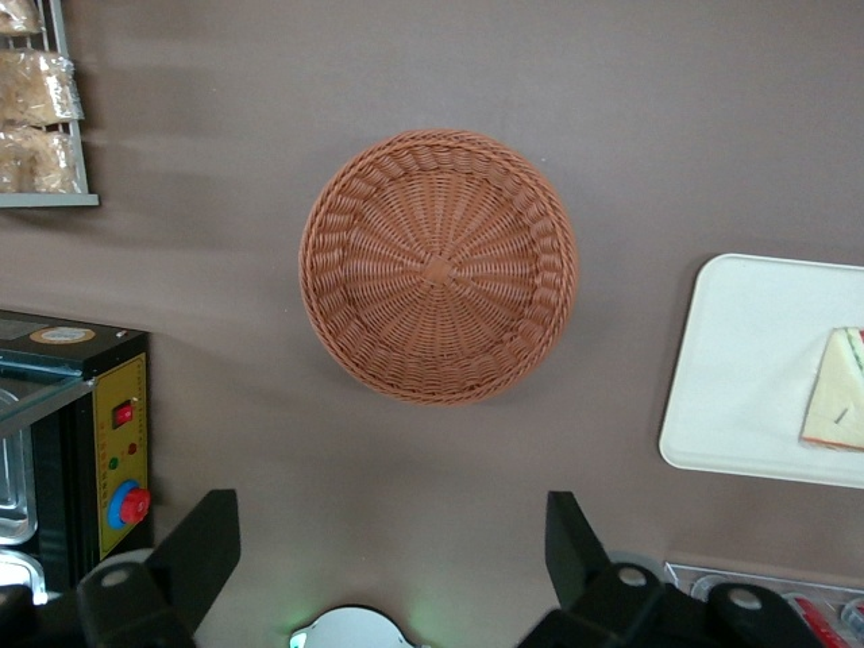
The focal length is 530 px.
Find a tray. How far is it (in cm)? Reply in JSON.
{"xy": [763, 317], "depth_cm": 59.4}
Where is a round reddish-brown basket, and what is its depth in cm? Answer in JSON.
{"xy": [439, 276], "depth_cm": 59.2}
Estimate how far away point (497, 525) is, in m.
0.69
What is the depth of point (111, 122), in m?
0.58
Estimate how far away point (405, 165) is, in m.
0.55
